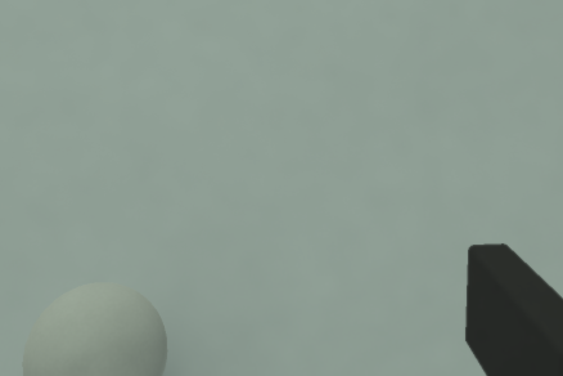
### Should the end effector go left or right so it's aligned with the bulb? Return JSON.
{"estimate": "left"}

### Find the gripper-frame vertical offset from the pointing axis to the bulb. (Unit: inches) Return JSON. Use signs: + is down.
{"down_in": 0.8}

### For the spot at (x=269, y=31), give the up-or-down offset from the gripper's boresight in the wrist image. (Unit: inches) Return JSON. Count down as positive.
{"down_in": -1.8}

### How far to the left or right of where the gripper is pointing is the spot at (x=355, y=242) (inches)? Return JSON. Use signs: + is left.
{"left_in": -1.3}

